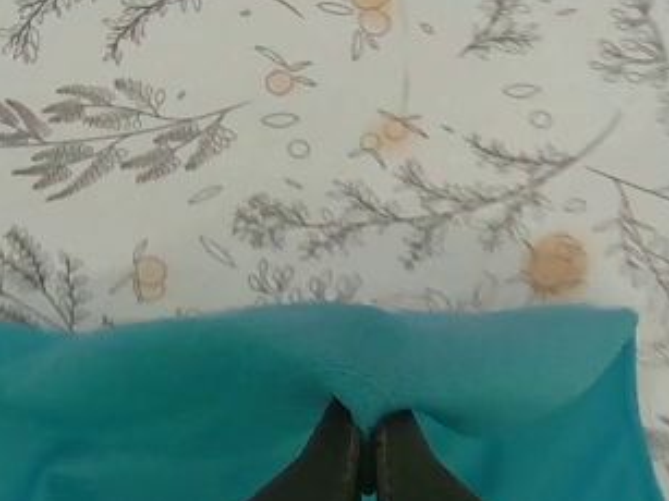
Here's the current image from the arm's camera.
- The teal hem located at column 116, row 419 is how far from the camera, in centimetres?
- 24.3 centimetres.
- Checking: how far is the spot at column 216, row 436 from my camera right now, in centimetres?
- 24.1 centimetres.
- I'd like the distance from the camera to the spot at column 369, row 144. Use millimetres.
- 277 millimetres.
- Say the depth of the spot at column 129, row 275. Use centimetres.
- 27.0 centimetres.
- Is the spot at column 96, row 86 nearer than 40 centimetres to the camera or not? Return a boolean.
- True
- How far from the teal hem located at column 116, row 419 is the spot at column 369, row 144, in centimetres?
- 11.4 centimetres.
